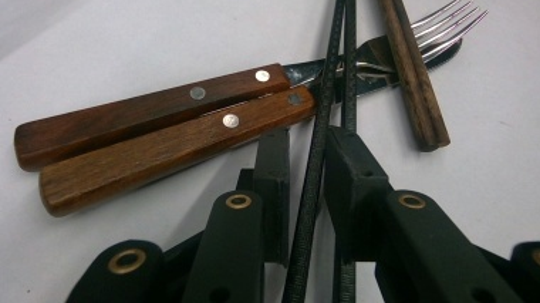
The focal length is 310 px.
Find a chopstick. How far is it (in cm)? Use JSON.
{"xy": [429, 130], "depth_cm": 12.5}
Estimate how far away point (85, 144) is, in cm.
10.3
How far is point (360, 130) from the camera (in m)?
0.134
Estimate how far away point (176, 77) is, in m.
0.132
